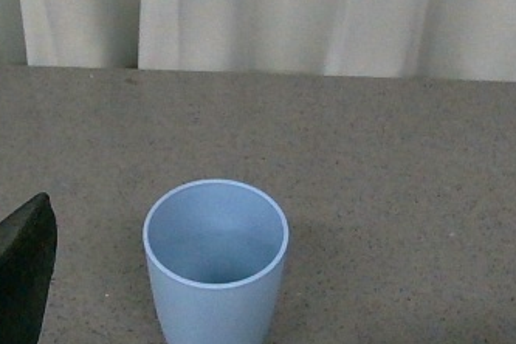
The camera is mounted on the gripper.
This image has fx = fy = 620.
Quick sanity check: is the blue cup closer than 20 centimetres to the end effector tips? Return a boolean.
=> false
